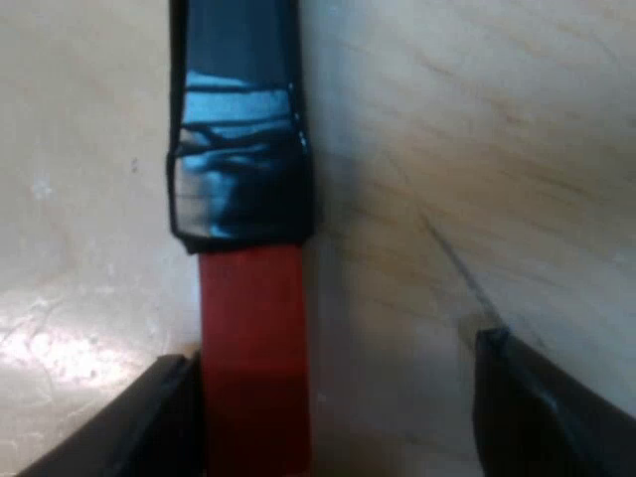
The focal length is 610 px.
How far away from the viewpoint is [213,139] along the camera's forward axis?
0.10m

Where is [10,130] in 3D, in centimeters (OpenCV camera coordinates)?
(-6.7, -2.5, 12.9)

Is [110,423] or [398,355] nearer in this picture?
[110,423]

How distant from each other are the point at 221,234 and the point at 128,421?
0.03 metres

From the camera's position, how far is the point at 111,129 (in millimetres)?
131

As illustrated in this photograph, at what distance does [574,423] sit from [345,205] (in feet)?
0.23

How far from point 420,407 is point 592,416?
0.06 metres

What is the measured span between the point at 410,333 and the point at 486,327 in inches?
0.67

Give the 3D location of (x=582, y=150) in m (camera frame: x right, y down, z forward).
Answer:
(0.057, -0.022, 0.137)

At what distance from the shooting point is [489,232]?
0.14m

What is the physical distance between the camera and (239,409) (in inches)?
4.66

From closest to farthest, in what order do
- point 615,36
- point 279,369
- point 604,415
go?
point 604,415
point 279,369
point 615,36

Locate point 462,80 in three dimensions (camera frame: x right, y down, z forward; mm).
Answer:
(30, -37, 135)

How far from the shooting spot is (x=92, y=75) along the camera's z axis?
130 millimetres

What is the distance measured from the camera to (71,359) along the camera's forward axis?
13.1 cm

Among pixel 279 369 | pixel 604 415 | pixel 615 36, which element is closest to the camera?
pixel 604 415

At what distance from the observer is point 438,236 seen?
13.5 cm

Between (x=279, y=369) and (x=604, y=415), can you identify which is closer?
(x=604, y=415)

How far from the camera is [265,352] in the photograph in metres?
0.12

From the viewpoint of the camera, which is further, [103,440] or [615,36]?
[615,36]

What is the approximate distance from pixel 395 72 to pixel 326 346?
62 mm

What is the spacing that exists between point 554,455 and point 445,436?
55 millimetres

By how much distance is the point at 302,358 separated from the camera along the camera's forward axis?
117 millimetres
